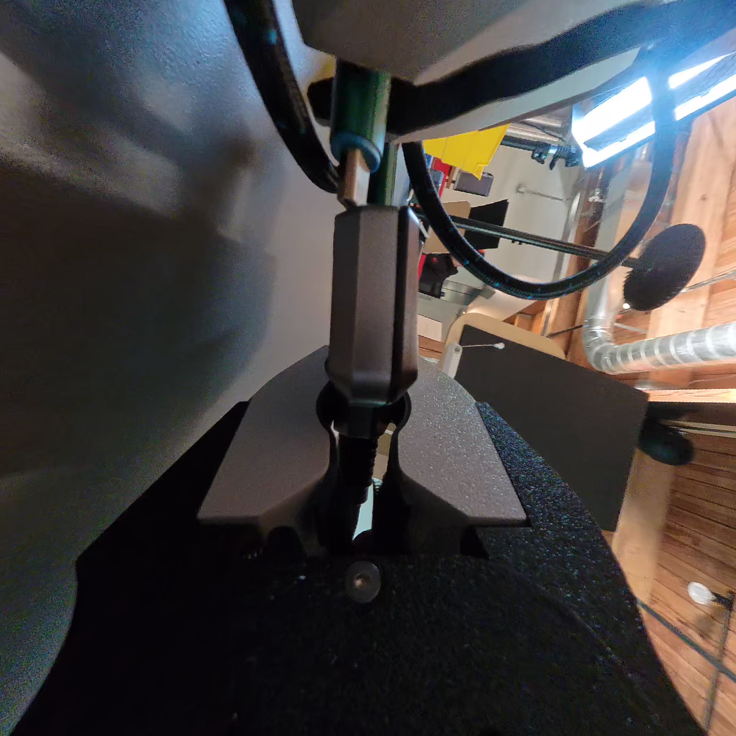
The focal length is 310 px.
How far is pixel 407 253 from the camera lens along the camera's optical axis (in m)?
0.07

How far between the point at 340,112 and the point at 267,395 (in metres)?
0.07

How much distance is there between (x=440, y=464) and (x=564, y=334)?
5.39 m

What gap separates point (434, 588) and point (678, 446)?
3.31 meters

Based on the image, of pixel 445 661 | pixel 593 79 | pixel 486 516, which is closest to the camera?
pixel 445 661

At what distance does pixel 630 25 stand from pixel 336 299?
94mm

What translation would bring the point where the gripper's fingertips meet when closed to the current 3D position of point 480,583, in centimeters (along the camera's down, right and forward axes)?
(4.3, 2.0, -9.5)

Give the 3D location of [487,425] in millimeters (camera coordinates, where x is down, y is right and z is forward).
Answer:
(16, 34, 87)

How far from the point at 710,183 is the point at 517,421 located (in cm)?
425.6

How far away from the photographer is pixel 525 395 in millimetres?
544

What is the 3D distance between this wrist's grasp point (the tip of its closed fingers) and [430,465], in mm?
79

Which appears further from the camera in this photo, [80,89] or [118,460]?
[118,460]

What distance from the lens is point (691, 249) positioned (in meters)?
1.34

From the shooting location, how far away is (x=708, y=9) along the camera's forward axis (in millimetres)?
75

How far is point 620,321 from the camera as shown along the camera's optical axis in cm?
340.9

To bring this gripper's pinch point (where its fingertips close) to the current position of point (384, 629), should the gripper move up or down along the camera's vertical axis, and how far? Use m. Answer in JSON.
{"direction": "down", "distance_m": 0.046}

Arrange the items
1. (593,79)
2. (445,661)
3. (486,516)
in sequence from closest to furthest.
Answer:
(445,661) < (486,516) < (593,79)

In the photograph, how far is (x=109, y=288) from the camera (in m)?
0.06

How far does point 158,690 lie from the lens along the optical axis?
1.55 inches

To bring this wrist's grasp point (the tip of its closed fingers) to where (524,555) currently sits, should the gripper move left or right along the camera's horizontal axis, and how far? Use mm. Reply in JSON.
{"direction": "right", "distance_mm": 31}

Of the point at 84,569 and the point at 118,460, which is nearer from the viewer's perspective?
the point at 84,569

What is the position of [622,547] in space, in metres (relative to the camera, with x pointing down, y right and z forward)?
(1.570, 2.232, 2.706)

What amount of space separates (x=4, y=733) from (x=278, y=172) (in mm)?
161

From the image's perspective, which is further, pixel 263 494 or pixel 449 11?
pixel 263 494

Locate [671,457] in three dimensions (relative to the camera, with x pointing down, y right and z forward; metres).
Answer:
(0.682, 2.309, 2.353)

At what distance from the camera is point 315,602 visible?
47 millimetres

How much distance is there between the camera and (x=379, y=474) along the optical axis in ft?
2.70
